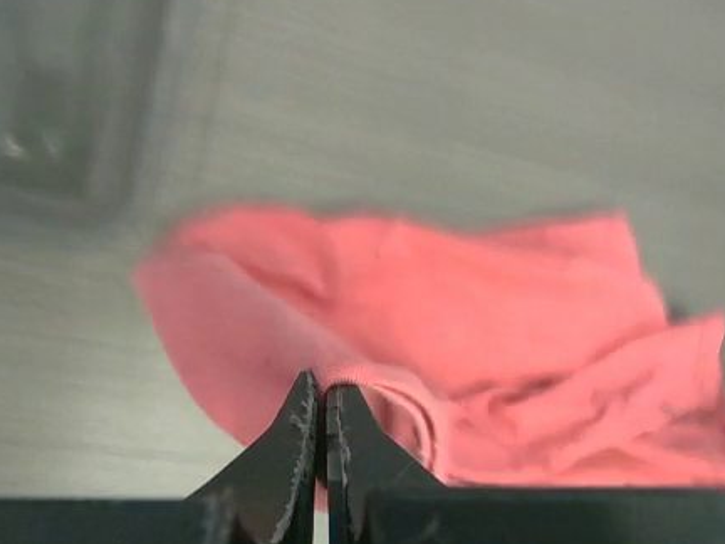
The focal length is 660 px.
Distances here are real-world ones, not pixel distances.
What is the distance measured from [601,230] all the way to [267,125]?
0.913 feet

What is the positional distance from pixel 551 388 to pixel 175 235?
11.62 inches

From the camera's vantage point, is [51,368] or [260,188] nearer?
[51,368]

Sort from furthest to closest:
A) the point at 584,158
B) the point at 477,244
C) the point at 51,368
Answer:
the point at 584,158
the point at 477,244
the point at 51,368

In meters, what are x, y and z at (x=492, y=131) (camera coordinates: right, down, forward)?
(0.102, -0.110, 0.529)

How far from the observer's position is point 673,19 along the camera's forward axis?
59.7 centimetres

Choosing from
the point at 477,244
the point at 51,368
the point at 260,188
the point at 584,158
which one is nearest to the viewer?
the point at 51,368

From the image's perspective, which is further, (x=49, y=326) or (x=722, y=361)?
(x=722, y=361)

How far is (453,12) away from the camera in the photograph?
52.6 cm

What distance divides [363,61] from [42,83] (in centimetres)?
22.3

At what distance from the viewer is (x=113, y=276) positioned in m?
0.428

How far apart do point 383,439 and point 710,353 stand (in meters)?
0.529

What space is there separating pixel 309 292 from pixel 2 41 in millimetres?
255

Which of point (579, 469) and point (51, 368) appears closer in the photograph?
point (51, 368)

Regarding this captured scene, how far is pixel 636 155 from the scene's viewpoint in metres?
0.572

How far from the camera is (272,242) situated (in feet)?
1.453

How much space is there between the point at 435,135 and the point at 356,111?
0.212ft

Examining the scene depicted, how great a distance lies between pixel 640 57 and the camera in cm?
58.2

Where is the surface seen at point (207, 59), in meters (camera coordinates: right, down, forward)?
(-0.108, -0.147, 0.460)

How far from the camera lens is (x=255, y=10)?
47.5 cm

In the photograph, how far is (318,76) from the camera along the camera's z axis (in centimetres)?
48.5

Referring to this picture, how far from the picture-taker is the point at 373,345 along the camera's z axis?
45.9 centimetres

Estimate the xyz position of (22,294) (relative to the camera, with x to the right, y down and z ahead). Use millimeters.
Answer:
(-216, 14, 410)
